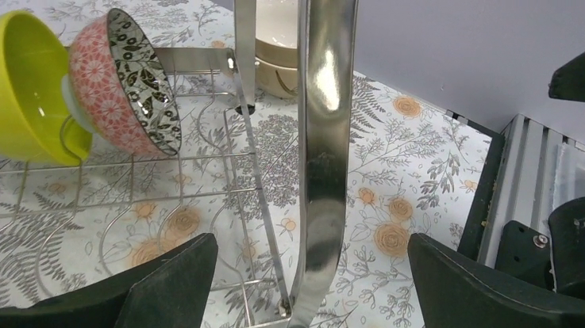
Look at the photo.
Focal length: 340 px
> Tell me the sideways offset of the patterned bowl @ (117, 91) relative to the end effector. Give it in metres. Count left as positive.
+0.13
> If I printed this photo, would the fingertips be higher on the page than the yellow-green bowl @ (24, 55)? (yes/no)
No.
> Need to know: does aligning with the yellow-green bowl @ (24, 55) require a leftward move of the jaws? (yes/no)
Yes.
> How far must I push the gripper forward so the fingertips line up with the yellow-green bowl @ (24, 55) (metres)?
0.16
